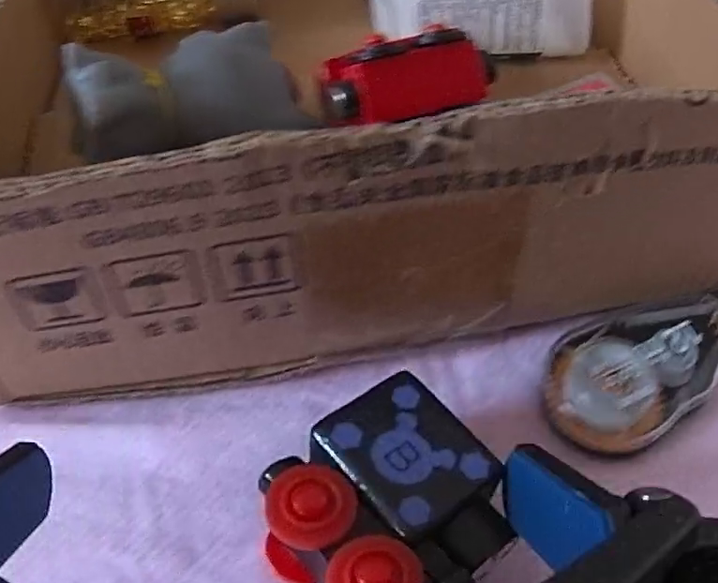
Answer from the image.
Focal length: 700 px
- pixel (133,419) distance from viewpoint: 18.4 cm
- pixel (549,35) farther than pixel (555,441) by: 7.8 cm
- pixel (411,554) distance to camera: 11.2 cm
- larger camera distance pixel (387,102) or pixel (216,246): pixel (387,102)
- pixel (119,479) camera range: 17.2 cm
